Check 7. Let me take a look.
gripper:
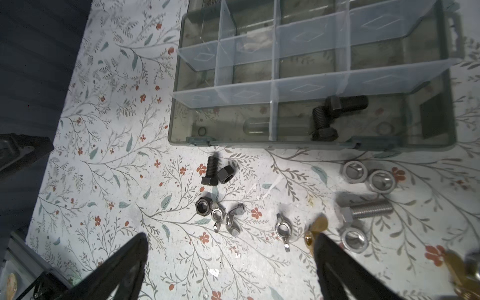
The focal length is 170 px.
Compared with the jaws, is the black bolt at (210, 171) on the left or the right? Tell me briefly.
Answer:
Confirmed: left.
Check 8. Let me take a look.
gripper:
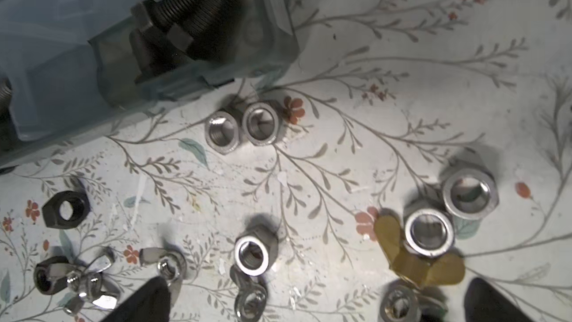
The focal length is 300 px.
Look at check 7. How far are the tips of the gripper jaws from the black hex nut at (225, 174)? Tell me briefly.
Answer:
roughly 13.8 centimetres
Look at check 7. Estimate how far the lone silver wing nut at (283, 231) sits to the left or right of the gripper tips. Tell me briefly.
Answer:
6.8 centimetres to the right, approximately.
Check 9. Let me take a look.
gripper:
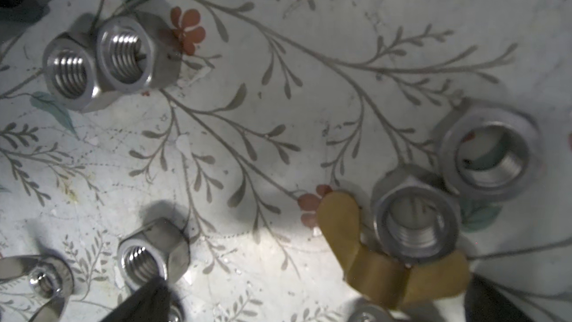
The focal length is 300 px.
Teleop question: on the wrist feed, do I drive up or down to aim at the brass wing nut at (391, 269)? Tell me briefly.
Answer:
Go up.
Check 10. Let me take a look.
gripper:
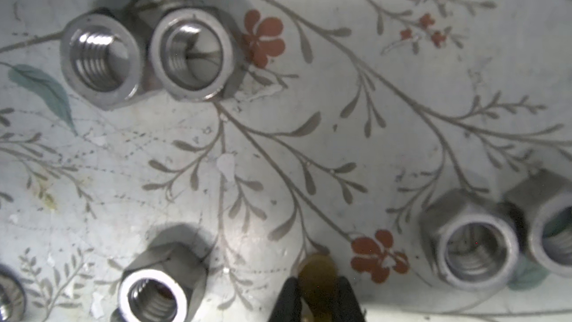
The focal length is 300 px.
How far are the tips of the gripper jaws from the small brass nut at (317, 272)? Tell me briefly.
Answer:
0.6 centimetres away.
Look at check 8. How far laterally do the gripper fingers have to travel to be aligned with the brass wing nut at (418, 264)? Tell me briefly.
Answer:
About 5.2 centimetres to the right.
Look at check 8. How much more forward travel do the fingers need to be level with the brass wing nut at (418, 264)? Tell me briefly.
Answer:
Roughly 4.2 centimetres ahead of the tips.
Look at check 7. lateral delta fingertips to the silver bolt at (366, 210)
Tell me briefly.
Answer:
For the silver bolt at (366, 210): 14.5 centimetres to the right.
